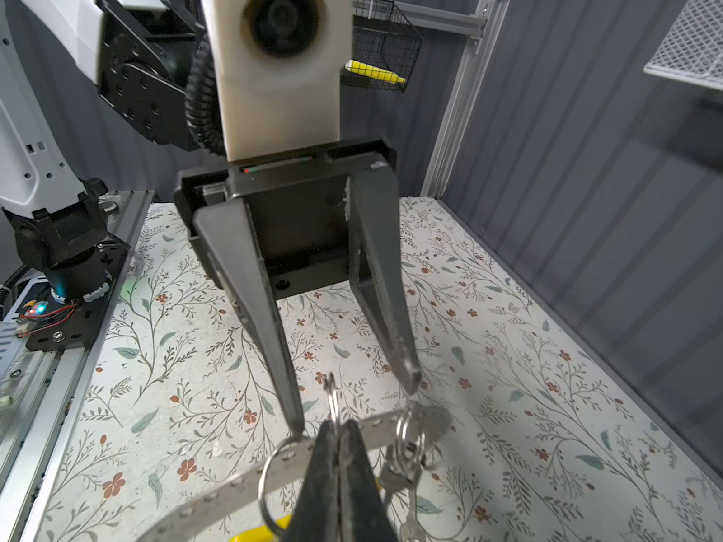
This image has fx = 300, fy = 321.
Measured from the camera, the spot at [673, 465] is forty-one centimetres away.
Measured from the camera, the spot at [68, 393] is thirty-three centimetres away.
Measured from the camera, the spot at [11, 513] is twenty-five centimetres away.
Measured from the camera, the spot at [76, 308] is forty centimetres away.
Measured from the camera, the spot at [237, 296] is ten centimetres away.
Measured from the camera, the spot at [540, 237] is sixty-three centimetres away.
